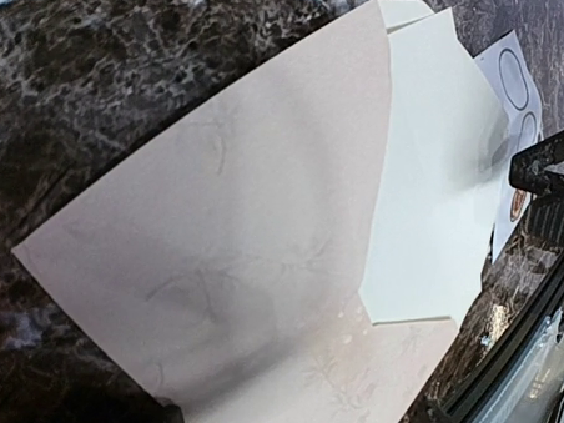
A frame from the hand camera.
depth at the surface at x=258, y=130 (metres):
0.097
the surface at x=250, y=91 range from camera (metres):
0.093
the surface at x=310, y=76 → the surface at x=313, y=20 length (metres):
0.015
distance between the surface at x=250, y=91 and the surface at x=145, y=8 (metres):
0.030
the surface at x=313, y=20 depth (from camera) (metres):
0.103
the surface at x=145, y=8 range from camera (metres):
0.074
